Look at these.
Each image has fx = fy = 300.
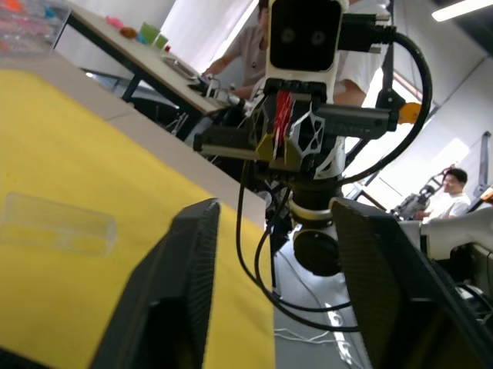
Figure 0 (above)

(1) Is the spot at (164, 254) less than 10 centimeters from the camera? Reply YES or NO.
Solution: YES
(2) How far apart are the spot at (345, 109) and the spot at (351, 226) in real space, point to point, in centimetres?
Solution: 10.5
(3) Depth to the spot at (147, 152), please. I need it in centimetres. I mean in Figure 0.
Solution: 55.1
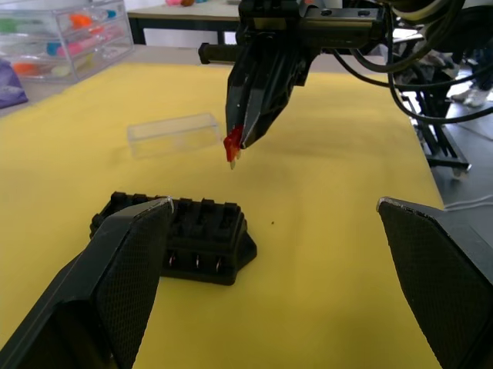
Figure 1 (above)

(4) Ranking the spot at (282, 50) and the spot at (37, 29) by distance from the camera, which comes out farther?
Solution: spot at (37, 29)
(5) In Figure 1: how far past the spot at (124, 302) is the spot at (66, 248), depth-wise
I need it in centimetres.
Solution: 13.7
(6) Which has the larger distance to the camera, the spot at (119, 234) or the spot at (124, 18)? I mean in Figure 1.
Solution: spot at (124, 18)
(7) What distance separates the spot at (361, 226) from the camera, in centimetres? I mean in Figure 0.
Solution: 7.6
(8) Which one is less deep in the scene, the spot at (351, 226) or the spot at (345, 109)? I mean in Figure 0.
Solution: spot at (351, 226)
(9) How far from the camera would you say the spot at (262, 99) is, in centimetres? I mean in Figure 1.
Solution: 16.6
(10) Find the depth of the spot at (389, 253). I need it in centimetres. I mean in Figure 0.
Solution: 6.5
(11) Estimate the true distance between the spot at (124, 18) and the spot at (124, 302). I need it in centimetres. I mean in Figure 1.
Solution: 79.4
